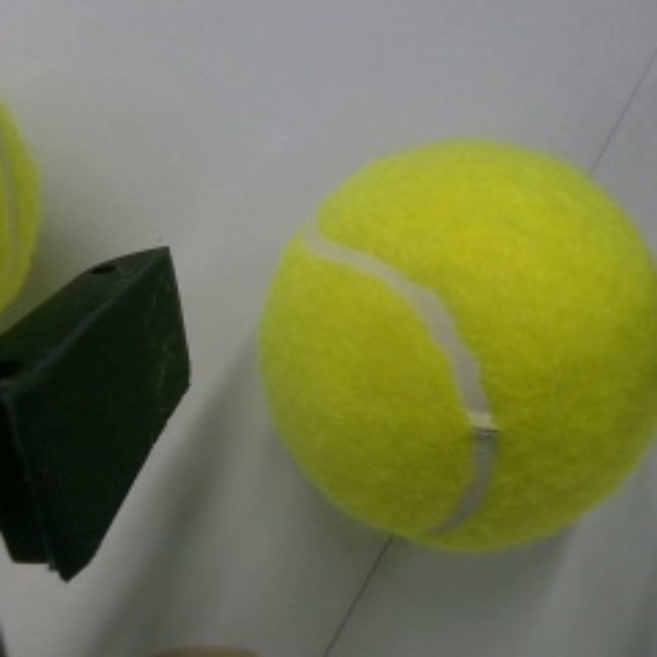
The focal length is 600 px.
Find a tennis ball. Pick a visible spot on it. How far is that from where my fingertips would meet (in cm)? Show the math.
Where the fingertips would meet: pixel (433, 303), depth: about 10.8 cm
Tennis ball: pixel (466, 335), depth: about 7.1 cm
Forward = object depth - fingertip depth = 7.1 - 10.8 = -3.7 cm
Right of the fingertips: about 0.2 cm
Down from the fingertips: about 0.5 cm
Total distance = sqrt(forward^2 + right^2 + down^2) = sqrt((-3.7)^2 + 0.2^2 + 0.5^2) = 3.7 cm
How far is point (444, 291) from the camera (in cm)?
7.2
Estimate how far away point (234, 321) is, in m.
0.130
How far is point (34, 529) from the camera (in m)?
0.067
